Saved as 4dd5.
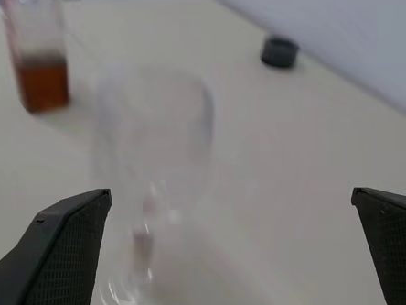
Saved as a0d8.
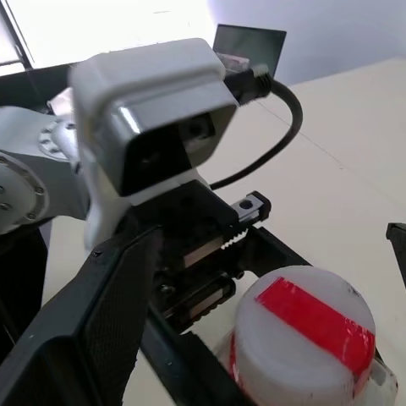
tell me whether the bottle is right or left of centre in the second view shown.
Right
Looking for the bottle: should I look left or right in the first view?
Left
